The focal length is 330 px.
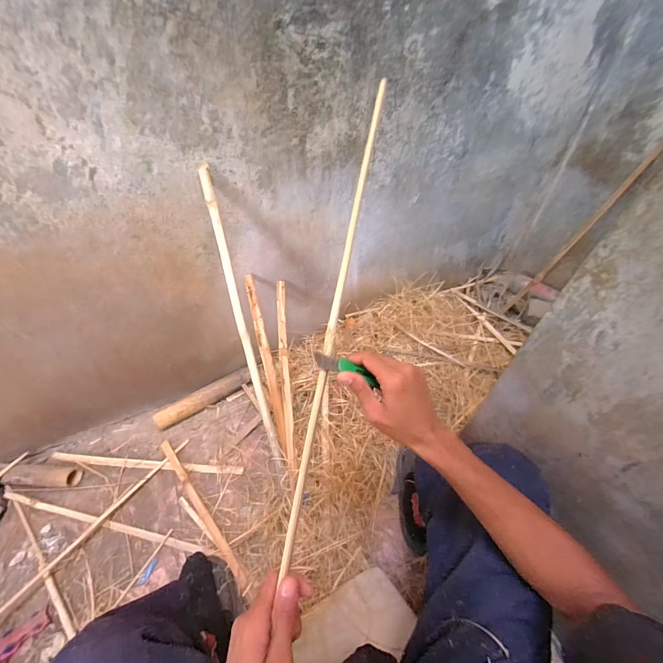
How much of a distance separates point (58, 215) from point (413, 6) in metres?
0.819

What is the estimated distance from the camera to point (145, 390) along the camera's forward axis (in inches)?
41.78

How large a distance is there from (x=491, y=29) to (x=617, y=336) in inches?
30.98

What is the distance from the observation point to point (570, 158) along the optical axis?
1.162 meters

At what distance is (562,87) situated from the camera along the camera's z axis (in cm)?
97.0

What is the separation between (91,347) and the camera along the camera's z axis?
864mm

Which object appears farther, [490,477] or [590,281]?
[590,281]

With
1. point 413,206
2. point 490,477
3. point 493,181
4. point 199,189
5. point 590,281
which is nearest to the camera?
point 490,477

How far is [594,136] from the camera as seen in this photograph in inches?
43.48

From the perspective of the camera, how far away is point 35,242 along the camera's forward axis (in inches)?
25.60

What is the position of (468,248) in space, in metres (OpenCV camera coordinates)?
(0.538, -0.324, 1.277)

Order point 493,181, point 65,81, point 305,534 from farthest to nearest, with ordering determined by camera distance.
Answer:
point 493,181, point 305,534, point 65,81

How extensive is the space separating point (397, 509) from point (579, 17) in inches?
54.29

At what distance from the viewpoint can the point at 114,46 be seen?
0.517m

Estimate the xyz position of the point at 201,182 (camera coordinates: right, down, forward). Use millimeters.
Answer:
(-275, -314, 689)

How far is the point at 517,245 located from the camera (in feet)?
4.597

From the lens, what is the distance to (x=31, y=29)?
1.534 ft

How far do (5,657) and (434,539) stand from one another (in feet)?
3.263

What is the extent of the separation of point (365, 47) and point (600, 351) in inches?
28.19

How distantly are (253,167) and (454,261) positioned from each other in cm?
87.4

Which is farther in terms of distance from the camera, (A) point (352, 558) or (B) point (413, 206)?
(B) point (413, 206)

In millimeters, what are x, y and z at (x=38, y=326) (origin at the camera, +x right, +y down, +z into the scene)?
(-685, -13, 764)

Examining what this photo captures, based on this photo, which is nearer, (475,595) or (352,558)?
(475,595)
